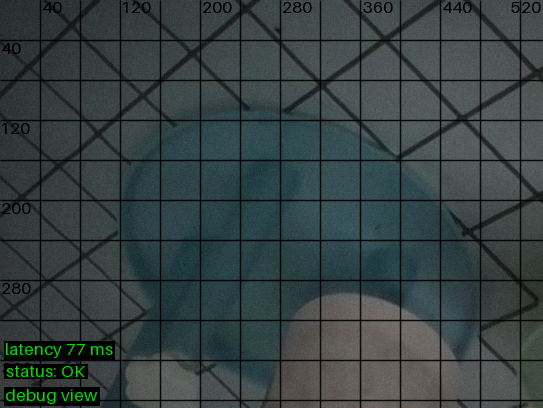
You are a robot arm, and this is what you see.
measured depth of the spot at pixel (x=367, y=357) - 0.443 m
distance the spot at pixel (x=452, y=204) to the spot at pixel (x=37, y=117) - 0.212 m
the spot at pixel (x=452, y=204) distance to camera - 0.498 m
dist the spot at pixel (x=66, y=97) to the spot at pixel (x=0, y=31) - 0.045 m
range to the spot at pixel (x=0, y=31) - 0.527 m
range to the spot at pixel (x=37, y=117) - 0.554 m
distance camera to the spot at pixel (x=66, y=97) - 0.538 m
